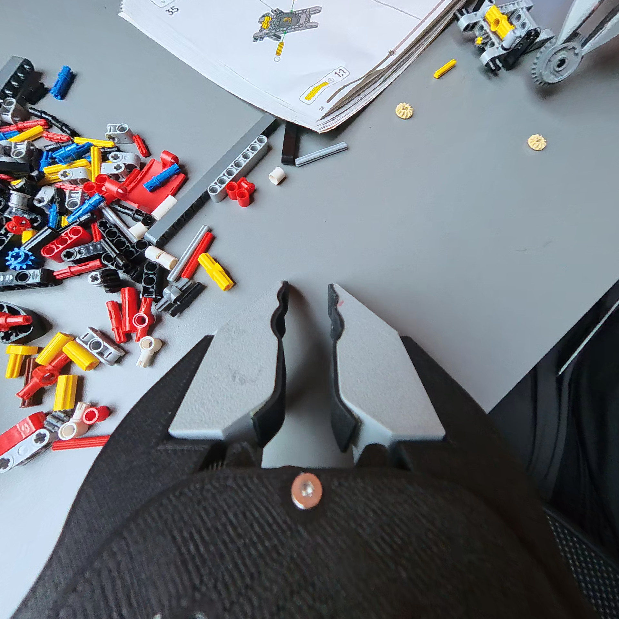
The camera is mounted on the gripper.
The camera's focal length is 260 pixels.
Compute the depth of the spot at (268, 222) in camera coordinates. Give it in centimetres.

Close to 16.5 cm.

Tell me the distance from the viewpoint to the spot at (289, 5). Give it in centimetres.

It's 21.0 cm away.

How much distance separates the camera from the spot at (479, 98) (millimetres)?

Estimated at 207 mm.

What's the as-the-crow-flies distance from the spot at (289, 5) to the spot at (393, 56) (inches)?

Estimated: 3.8 in.

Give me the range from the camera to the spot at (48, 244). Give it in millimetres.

I'd estimate 143 mm.

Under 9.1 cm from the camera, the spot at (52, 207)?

No.

